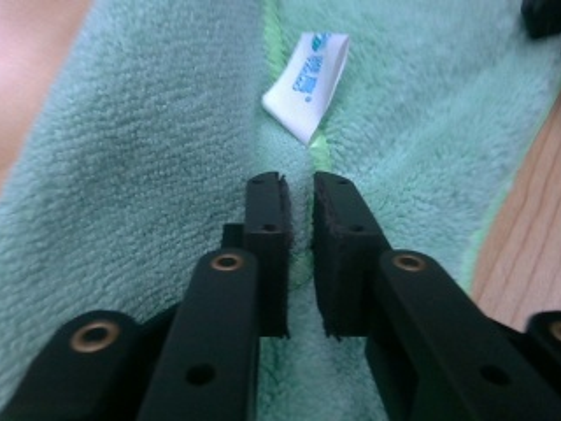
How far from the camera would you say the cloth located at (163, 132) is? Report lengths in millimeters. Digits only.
100
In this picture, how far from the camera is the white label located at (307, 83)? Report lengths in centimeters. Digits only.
12.3
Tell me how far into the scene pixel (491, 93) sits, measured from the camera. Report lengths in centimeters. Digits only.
12.9
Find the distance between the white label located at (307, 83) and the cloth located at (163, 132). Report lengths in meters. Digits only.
0.050
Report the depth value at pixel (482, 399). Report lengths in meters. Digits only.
0.047
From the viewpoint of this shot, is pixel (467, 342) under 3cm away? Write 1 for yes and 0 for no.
0
